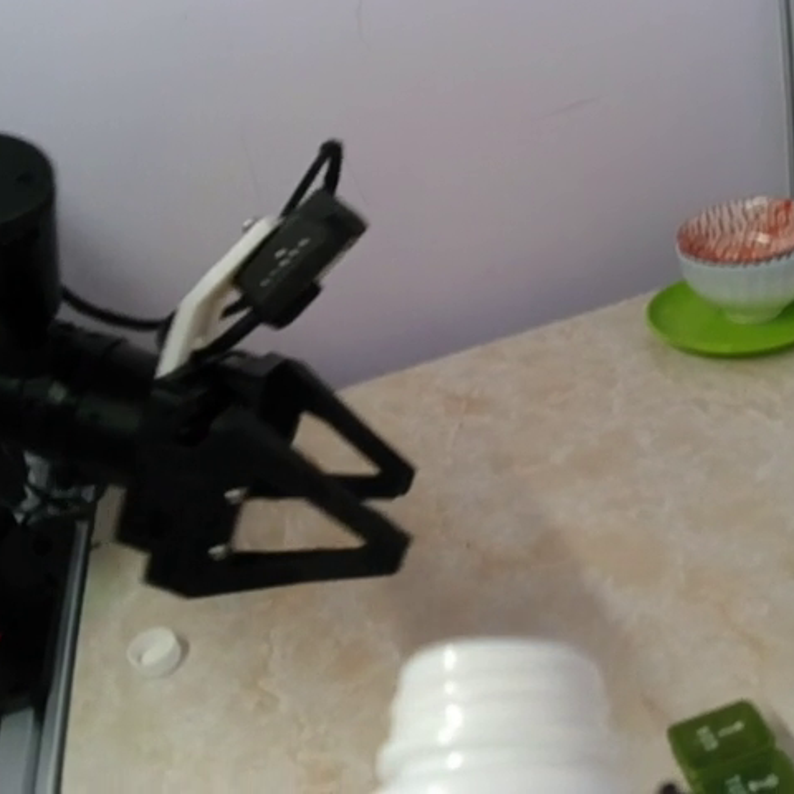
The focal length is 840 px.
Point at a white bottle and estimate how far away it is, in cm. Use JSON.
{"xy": [492, 715], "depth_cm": 8.5}
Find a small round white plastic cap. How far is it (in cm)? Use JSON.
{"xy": [157, 652], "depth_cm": 46.5}
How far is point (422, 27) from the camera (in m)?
0.657
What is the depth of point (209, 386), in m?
0.316
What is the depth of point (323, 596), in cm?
49.1
